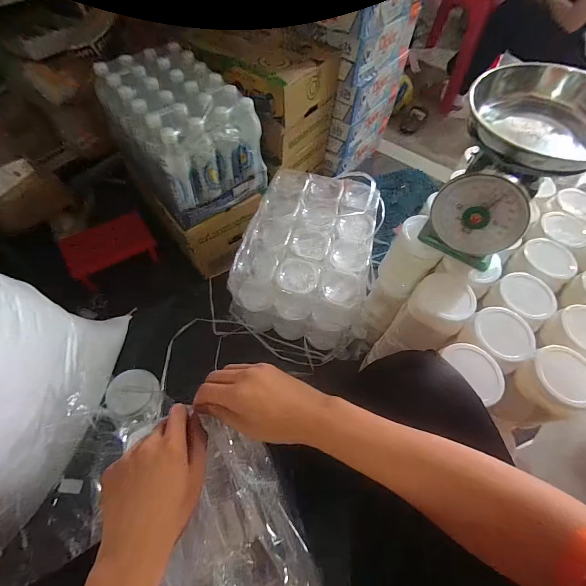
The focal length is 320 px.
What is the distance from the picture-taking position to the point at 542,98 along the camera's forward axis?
435 millimetres

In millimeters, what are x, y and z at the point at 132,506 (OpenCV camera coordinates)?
(-141, 188, 279)

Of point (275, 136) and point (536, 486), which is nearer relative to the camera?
point (536, 486)

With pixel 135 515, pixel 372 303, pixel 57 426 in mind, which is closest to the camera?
pixel 135 515

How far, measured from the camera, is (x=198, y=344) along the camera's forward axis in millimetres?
902

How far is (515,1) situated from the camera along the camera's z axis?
1587 millimetres

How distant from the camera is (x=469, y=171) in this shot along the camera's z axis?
0.49 metres

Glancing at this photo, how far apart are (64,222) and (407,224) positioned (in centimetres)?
106.4

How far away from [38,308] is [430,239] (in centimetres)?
75.4

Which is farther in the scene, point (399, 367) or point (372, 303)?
point (372, 303)

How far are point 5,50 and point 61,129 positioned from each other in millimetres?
207

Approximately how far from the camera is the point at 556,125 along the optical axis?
43.8cm

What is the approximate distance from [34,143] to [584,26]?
2.30 metres

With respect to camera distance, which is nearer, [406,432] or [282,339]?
[406,432]

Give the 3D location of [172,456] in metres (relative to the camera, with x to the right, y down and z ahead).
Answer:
(-0.117, 0.158, 0.307)

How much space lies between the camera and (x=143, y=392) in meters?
0.77

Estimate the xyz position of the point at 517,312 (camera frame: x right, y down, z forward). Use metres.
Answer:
(0.364, 0.032, 0.512)

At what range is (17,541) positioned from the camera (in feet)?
1.75

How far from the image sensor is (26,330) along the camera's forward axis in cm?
56.1

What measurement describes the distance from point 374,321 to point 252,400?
1.716 ft

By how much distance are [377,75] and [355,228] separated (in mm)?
609

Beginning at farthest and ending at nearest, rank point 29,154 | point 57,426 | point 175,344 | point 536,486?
1. point 29,154
2. point 175,344
3. point 57,426
4. point 536,486

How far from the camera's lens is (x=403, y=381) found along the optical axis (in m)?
0.43
